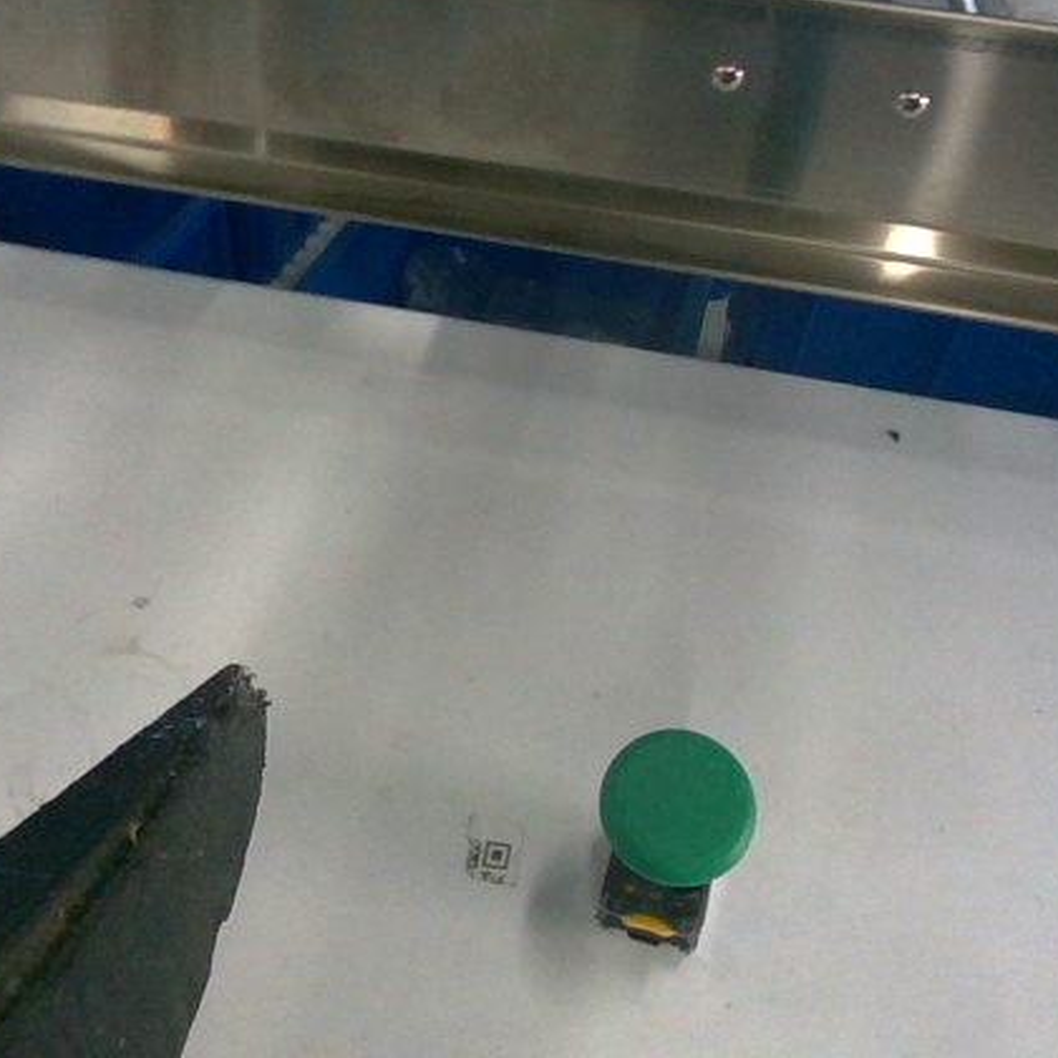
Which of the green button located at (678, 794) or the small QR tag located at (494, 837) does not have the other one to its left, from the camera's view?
The small QR tag.
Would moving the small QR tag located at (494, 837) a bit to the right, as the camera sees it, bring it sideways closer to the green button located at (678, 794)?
Yes.
